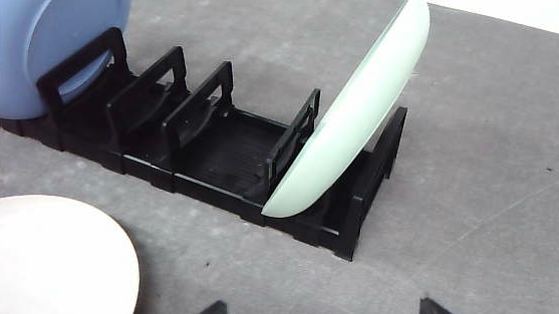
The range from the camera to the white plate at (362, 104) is 0.263 metres.
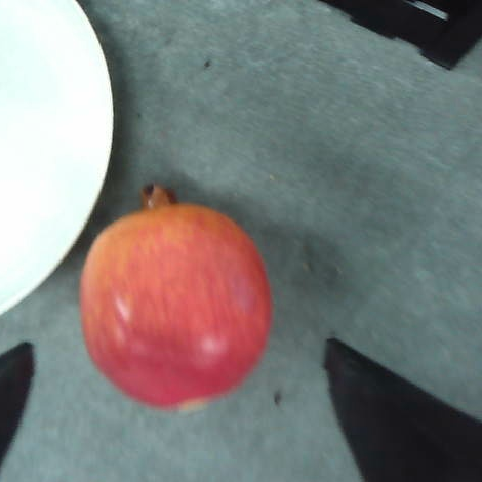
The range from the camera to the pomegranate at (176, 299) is 0.152 metres.
